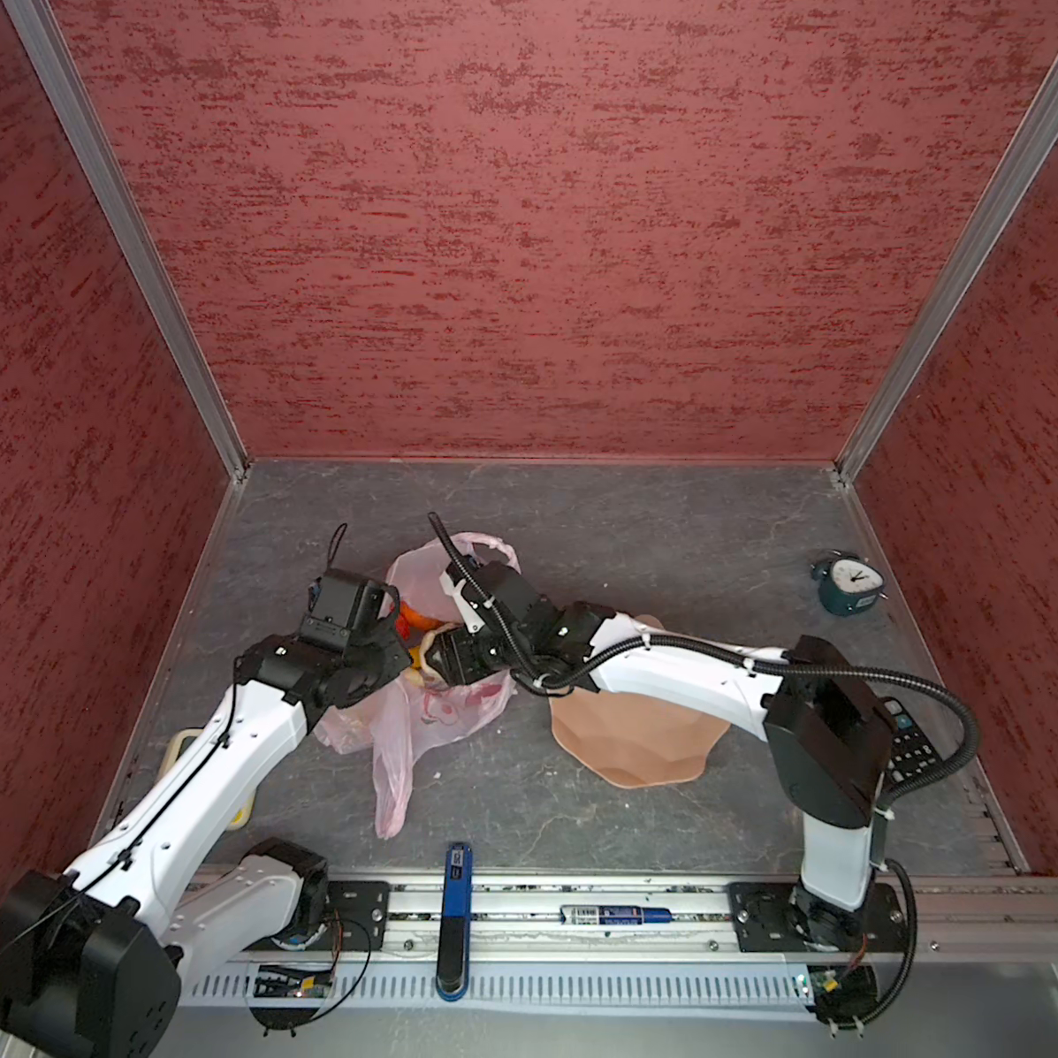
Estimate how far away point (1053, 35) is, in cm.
74.9
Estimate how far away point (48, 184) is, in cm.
77.0
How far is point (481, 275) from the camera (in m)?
0.96
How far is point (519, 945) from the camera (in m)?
0.74
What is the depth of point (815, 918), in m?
0.66
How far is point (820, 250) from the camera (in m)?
0.94
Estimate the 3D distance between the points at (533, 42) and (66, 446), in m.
0.74
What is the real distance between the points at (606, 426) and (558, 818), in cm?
69.0
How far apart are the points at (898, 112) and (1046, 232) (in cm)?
24.8
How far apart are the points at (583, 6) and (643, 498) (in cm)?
73.0
